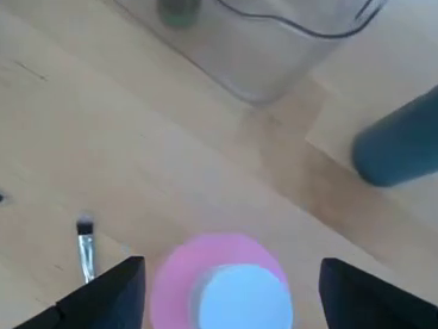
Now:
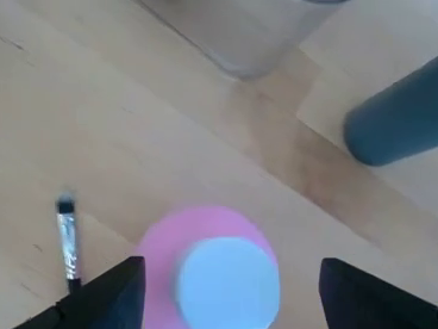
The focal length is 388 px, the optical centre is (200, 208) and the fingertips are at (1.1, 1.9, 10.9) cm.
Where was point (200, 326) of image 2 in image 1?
out of view
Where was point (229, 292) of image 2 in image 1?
[246, 314]
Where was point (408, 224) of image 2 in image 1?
[418, 244]
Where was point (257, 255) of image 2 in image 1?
[270, 281]
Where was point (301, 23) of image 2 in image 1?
[308, 55]
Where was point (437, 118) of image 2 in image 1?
out of view
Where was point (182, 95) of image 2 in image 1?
[197, 122]
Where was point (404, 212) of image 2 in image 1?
[413, 232]
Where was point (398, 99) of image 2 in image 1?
[405, 123]
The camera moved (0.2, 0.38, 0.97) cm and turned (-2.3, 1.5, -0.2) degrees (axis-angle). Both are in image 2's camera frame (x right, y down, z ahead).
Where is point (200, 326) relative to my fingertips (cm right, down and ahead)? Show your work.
Match in image 1: out of view, so can't triangulate
Estimated depth ~ 9.3 cm
Right of the camera = (x - centre x) * depth / focal length = (200 - 200) * 9.3 / 388 = 0.0 cm
Down from the camera = (y - centre y) * depth / focal length = (326 - 208) * 9.3 / 388 = 2.8 cm
From the fingertips = (right, down, depth) - fingertips = (0.0, 2.8, 9.3) - (1.1, 1.9, 10.9) = (-1.1, 0.9, -1.6) cm
If I closed now, would that point be between the fingertips? yes
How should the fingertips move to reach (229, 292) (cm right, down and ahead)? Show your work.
Match in image 1: (246, 314)
Lens distortion: small
Without the rotation = (246, 314) rotated by (2.3, -1.5, 0.2) degrees = (235, 297)
Disparity in x = 235 - 229 = 6 px, too small to triangulate
Estimated depth ~ 9.5 cm
Right of the camera = (x - centre x) * depth / focal length = (229 - 200) * 9.5 / 388 = 0.7 cm
Down from the camera = (y - centre y) * depth / focal length = (292 - 208) * 9.5 / 388 = 2.1 cm
From the fingertips = (right, down, depth) - fingertips = (0.7, 2.1, 9.5) - (1.1, 1.9, 10.9) = (-0.4, 0.2, -1.4) cm
If I closed now, would that point be between the fingertips? yes
